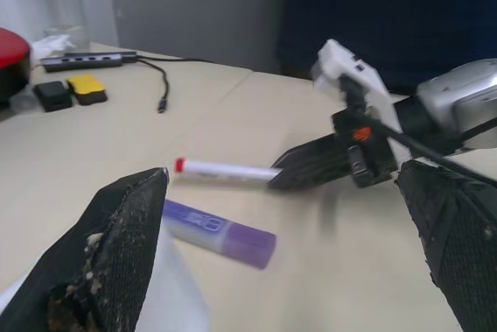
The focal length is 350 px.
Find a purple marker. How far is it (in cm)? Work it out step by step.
Position in the image: (245, 243)
Endpoints: (211, 250), (222, 218)
Apparent size = √((222 − 211)² + (250 − 218)²) = 34 px
Real size ≈ 2.4 cm
Depth = focal length × real size / apparent size = 350 × 2.4 / 34 = 24.7 cm
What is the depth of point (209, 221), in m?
0.256
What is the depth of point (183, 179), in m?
0.316
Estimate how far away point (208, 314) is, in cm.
20.7
